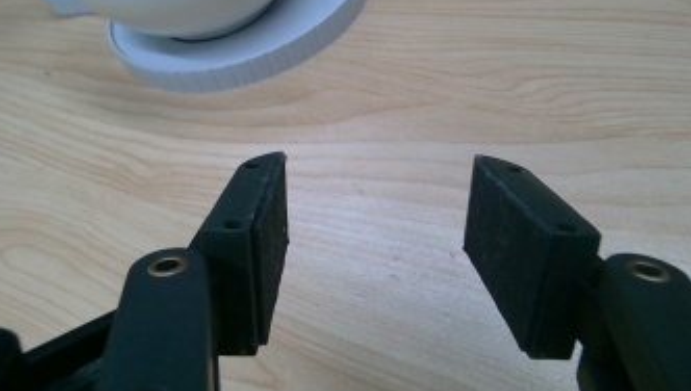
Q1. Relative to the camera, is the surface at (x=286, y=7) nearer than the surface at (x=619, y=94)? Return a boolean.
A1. false

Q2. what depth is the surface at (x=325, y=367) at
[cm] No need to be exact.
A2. 15 centimeters

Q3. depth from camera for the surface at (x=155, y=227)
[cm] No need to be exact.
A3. 20 centimeters

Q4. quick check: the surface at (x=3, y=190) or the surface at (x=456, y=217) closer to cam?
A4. the surface at (x=456, y=217)

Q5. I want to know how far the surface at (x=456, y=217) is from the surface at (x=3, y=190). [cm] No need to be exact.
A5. 23 centimeters

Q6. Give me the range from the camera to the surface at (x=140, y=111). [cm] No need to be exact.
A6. 25 centimeters

